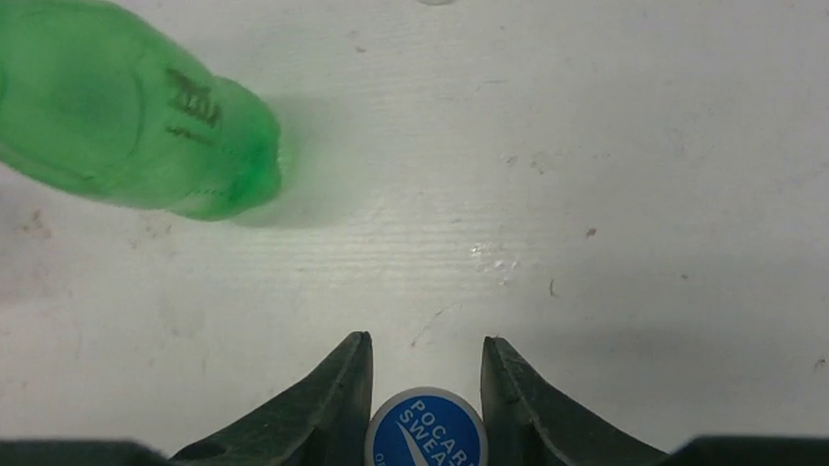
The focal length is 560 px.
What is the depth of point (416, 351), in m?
0.25
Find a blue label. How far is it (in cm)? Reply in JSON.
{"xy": [428, 436], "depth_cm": 11.8}
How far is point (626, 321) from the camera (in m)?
0.24
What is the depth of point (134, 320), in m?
0.27
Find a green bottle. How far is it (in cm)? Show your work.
Location: (65, 87)
Opposite edges: (63, 189), (102, 1)
Size in pixels = √((102 - 63)² + (189 - 1)²) = 192 px
Actual size ≈ 5.3 cm
Depth = focal length · actual size / size in pixels = 560 · 5.3 / 192 = 15.5 cm
